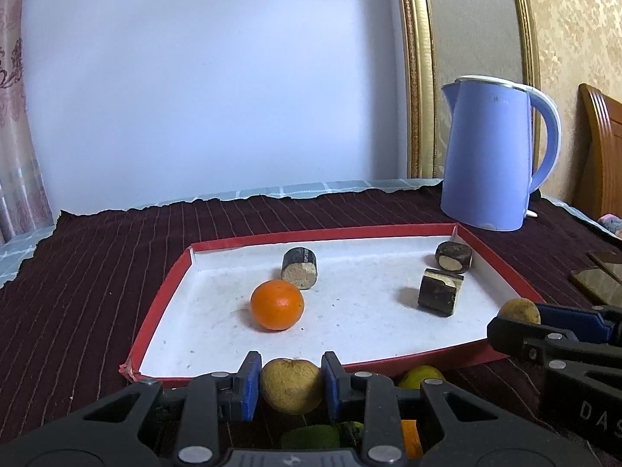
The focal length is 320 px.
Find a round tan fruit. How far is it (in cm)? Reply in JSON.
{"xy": [291, 386], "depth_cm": 12.7}
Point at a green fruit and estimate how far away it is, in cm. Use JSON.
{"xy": [309, 437], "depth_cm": 15.3}
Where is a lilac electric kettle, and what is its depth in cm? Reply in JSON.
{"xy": [493, 154], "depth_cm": 38.0}
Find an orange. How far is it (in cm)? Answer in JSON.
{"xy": [277, 304], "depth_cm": 25.2}
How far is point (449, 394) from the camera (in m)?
0.085
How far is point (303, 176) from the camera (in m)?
0.891
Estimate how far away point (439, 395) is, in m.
0.084
